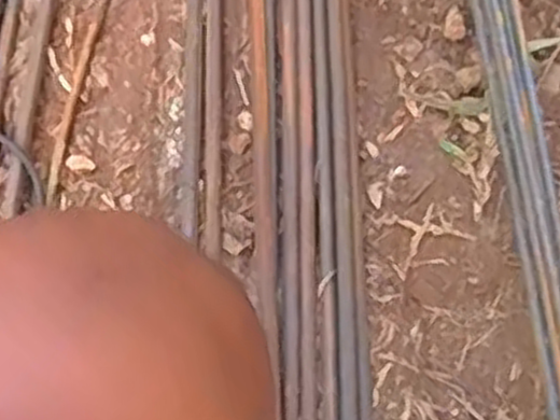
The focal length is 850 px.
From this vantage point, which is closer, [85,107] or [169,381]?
[169,381]

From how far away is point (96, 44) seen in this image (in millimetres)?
775

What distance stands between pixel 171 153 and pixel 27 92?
0.472 feet

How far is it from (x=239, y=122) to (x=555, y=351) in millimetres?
327

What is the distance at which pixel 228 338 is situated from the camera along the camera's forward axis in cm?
23.3

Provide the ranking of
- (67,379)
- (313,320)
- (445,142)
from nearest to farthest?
(67,379) → (313,320) → (445,142)

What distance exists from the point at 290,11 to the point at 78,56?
0.640ft

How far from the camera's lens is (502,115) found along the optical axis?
26.74 inches

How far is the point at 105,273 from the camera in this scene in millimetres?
219

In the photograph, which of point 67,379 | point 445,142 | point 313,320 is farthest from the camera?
point 445,142

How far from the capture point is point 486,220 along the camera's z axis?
0.694 m

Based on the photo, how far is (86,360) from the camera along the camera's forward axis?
0.199 metres

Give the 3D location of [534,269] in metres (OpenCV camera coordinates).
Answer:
(0.188, 0.044, 0.616)

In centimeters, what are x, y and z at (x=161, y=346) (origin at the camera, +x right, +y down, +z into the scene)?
(-2.9, 3.4, 21.0)

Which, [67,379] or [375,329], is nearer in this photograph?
[67,379]

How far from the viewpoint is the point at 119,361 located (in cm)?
20.2

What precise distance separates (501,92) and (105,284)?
1.748 feet

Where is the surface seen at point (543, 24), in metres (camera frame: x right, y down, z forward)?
(0.249, -0.176, 0.787)

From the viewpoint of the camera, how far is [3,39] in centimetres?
77.7

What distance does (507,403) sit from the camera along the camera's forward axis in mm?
635

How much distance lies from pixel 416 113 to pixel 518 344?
0.220 m

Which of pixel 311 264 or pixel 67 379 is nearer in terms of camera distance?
pixel 67 379

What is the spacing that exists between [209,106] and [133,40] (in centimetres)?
10.0
